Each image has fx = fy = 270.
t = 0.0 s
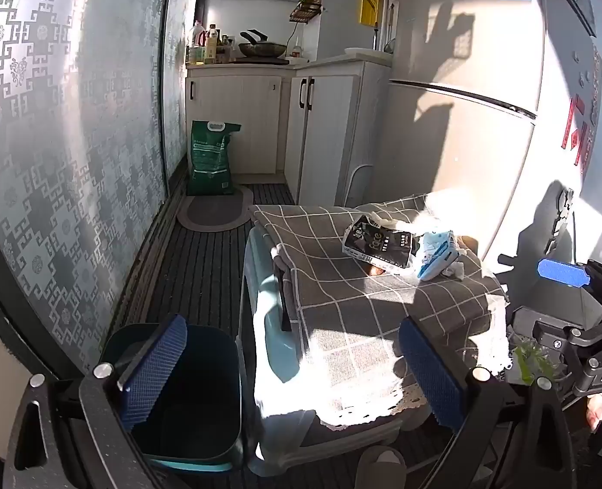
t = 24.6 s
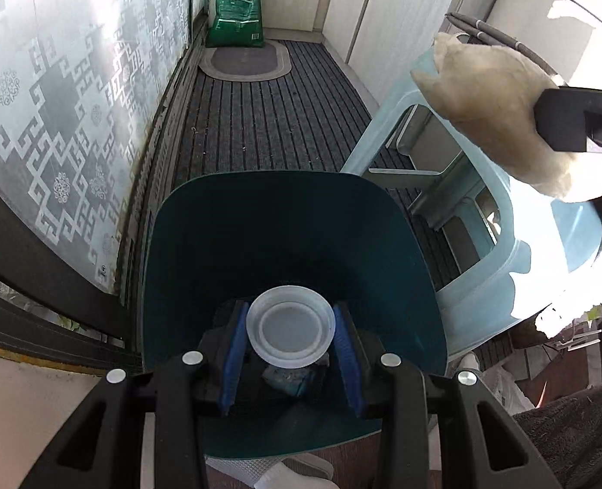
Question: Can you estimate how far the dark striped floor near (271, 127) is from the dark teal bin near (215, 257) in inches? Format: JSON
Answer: {"result_in": 20.2}

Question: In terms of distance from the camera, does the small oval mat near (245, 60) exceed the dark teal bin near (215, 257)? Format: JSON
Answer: {"result": true}

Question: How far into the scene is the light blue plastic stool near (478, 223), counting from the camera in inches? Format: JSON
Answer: {"result_in": 19.5}

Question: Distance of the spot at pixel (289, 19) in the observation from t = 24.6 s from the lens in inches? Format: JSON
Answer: {"result_in": 38.3}

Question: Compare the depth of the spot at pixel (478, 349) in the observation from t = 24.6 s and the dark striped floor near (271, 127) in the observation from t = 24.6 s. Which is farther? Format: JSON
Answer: {"result": "dark striped floor near (271, 127) in the observation from t = 24.6 s"}

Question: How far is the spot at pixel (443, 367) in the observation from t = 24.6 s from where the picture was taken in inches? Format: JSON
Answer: {"result_in": 6.7}

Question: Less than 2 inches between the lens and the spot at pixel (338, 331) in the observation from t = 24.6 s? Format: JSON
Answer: {"result": false}

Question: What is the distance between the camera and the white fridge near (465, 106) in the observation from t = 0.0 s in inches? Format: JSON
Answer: {"result_in": 12.7}

